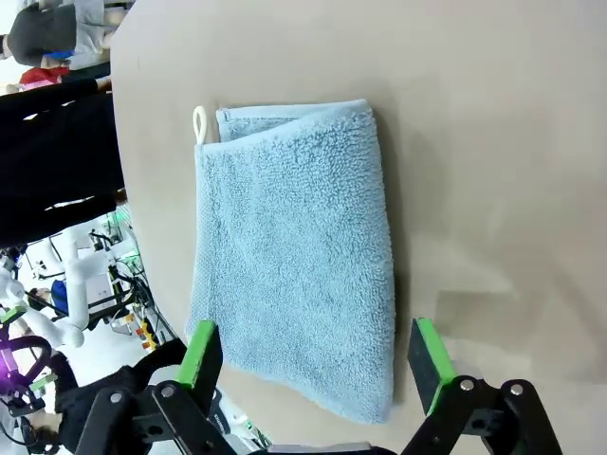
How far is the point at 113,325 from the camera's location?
243.4 centimetres

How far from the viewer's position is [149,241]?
588 mm

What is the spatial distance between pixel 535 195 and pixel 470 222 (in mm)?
29

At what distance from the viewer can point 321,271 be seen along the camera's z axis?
17.6cm

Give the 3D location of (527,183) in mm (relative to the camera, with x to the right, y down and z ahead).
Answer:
(76, -16, 99)

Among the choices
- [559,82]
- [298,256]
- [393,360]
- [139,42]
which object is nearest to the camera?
[559,82]

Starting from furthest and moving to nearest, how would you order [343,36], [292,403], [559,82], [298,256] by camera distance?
[292,403] → [298,256] → [343,36] → [559,82]

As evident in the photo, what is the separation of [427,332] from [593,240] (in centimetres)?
7.0

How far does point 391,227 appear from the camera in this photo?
0.154 m

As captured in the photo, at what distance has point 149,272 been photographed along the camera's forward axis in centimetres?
67.7

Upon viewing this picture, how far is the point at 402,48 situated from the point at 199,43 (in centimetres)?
19.3

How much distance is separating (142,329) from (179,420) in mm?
2011

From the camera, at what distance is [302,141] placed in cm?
15.2

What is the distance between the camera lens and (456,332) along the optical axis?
0.139 m

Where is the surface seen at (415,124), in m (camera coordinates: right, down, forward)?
(0.044, -0.043, 0.127)

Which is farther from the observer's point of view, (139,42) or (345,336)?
(139,42)

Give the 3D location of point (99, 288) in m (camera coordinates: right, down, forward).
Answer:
(-1.472, 0.406, 2.136)

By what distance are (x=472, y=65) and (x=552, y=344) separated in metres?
0.108

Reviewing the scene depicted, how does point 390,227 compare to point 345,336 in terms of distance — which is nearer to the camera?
point 390,227

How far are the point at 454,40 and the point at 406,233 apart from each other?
8.4 cm

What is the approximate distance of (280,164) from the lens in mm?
170

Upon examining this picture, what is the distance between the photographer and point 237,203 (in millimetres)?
225
